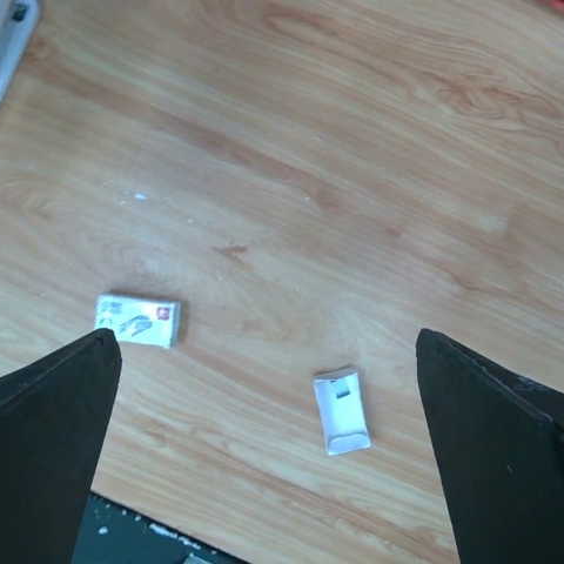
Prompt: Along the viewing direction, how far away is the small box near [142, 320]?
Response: Maybe 33.8 cm.

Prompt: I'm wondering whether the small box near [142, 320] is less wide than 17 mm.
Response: No.

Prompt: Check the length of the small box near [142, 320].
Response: It comes to about 5.7 cm.

